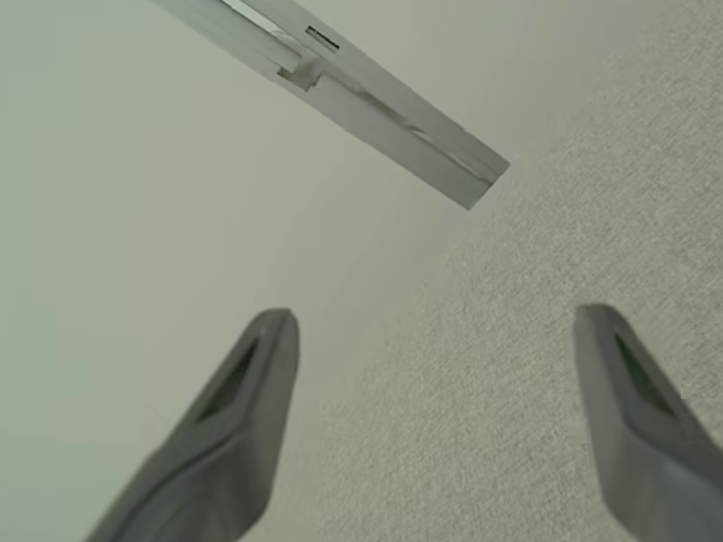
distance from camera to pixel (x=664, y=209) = 276 mm
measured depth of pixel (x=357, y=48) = 709 mm
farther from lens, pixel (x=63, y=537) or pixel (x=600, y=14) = pixel (x=63, y=537)
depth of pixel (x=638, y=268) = 271 mm
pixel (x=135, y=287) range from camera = 882 mm
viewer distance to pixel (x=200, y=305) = 896 mm
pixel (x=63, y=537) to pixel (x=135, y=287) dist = 555 mm
